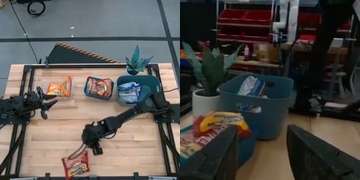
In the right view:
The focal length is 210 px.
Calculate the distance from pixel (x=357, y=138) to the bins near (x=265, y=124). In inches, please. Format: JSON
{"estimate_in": 11.4}
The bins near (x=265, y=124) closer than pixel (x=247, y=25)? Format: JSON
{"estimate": true}
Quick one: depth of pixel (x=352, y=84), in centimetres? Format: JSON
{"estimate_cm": 325.4}
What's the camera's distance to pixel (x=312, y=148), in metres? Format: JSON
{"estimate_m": 0.077}
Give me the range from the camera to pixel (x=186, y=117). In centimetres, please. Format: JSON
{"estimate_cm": 62.2}
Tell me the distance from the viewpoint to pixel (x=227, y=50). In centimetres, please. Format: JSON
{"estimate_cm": 348.8}
